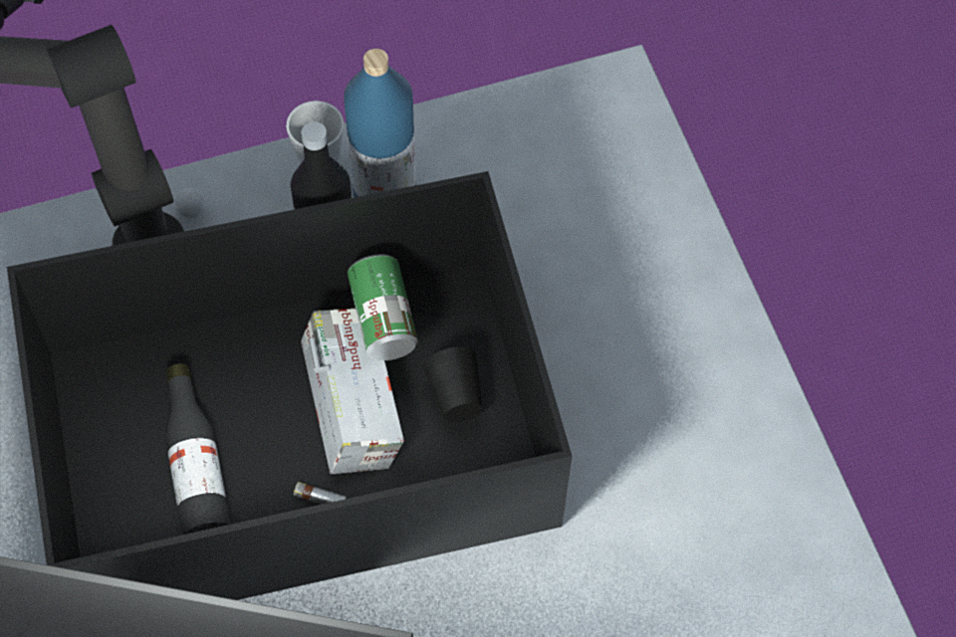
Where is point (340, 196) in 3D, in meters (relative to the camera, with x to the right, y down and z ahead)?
(-0.173, -0.153, 2.184)

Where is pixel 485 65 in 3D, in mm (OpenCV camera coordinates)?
(15, -523, 3584)

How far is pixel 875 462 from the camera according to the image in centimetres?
316.9

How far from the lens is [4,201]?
3414 millimetres

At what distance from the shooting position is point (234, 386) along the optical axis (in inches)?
89.32

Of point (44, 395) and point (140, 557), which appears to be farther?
point (44, 395)

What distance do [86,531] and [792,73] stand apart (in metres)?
1.971

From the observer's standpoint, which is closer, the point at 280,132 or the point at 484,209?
the point at 484,209

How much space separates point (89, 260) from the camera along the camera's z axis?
2.117 meters

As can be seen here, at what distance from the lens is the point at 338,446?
2.150m

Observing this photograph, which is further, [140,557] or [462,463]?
[462,463]

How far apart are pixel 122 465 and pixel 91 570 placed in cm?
28.8

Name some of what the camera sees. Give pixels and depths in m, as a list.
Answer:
- box [351,395]: 2.167 m

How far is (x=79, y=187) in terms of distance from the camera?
343.2 centimetres

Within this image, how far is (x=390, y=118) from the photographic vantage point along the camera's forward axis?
2.190m

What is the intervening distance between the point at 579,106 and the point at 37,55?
0.797 metres

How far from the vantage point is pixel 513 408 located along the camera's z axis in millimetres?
2258

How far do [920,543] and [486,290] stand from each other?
116.8cm
